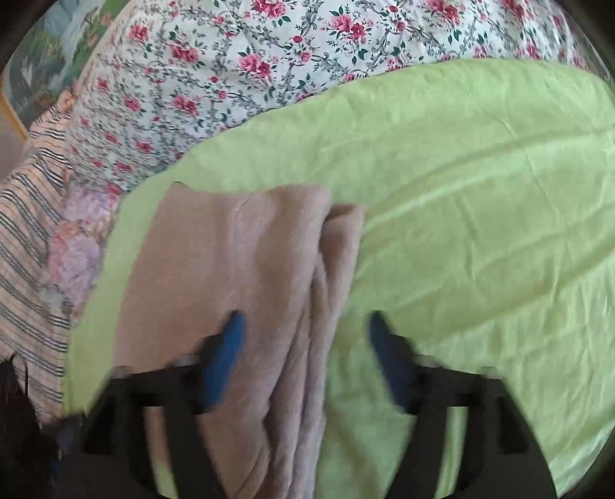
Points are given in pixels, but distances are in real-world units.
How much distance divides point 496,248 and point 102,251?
77.5cm

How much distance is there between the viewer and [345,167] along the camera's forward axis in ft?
0.718

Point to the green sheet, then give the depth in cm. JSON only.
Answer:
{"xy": [481, 192], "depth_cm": 15.1}

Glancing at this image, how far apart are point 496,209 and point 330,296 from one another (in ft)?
0.492

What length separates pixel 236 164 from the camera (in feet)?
0.987

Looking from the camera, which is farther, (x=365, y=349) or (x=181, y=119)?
(x=181, y=119)

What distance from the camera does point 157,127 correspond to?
32.9 cm

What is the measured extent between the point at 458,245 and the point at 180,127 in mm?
445

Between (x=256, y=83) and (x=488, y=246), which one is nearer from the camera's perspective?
(x=488, y=246)

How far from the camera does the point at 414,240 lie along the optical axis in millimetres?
163

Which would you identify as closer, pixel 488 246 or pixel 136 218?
pixel 488 246

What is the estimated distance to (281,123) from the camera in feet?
0.917

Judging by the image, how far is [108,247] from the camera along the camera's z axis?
0.450 metres

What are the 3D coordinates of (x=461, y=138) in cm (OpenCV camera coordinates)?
(15.2, -11.5, 17.2)

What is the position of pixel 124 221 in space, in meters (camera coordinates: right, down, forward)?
(-0.435, -0.083, 0.441)

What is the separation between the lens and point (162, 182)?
40.2 cm

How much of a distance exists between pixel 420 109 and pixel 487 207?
0.441ft

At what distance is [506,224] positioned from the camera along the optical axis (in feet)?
0.431
